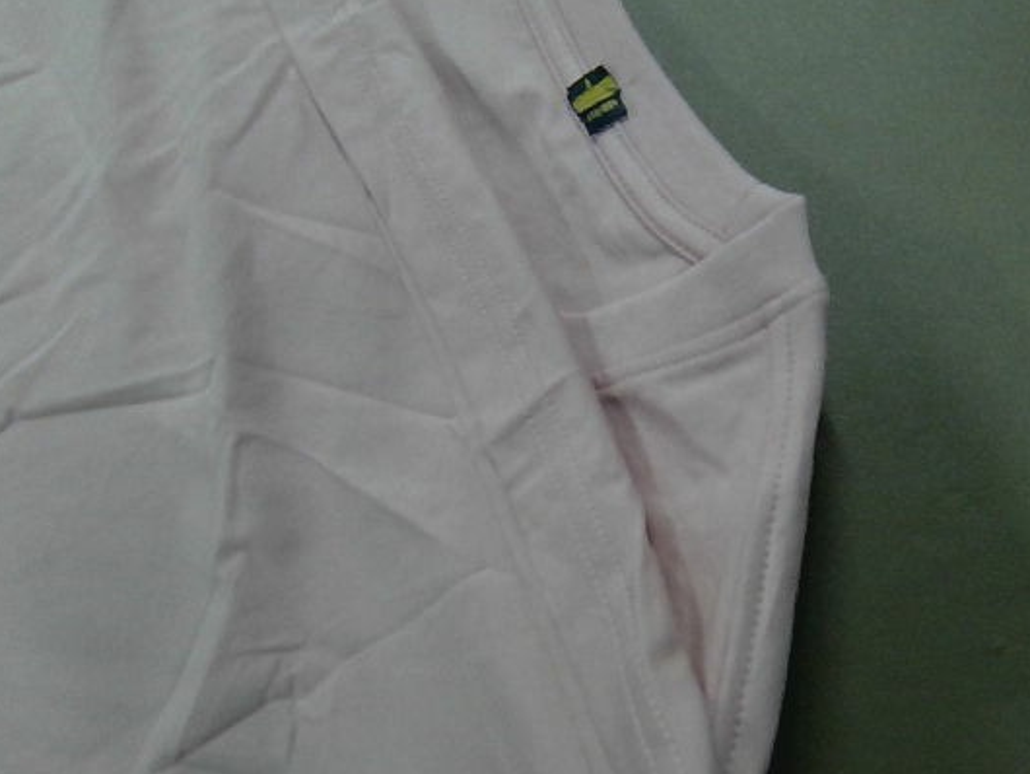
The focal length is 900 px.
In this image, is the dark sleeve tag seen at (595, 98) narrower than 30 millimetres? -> yep
